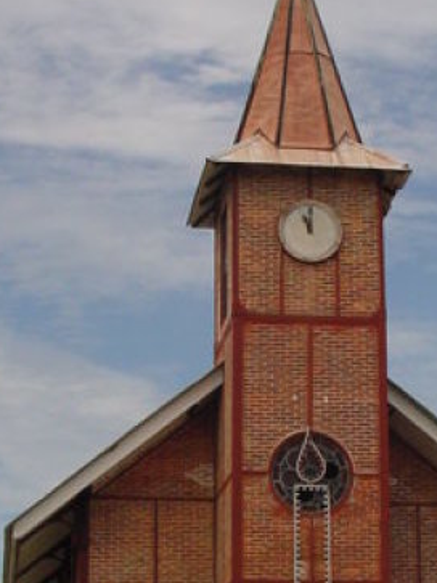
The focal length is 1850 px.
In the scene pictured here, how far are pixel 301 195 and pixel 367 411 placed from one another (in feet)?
11.3

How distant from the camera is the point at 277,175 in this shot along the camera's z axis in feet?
90.8

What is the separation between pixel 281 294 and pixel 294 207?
1379 mm

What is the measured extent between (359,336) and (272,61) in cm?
536

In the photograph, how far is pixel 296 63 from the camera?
29.8 meters

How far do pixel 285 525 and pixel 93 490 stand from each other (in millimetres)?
3368

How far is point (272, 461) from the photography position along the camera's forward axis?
86.2 feet

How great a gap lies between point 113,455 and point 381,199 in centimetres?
560

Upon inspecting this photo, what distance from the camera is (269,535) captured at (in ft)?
84.9

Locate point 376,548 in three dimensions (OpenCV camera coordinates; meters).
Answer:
(2.25, 3.66, 26.15)

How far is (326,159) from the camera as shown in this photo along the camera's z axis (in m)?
27.8

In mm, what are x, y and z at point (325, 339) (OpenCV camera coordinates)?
(1557, 700, 26930)

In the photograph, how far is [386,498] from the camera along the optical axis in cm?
2641

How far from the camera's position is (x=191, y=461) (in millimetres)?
28187

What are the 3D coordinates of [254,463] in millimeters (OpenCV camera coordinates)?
(512, 2447, 26257)

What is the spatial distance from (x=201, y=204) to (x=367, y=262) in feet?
10.8

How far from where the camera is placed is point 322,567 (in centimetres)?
2587

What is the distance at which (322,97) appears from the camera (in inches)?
1142
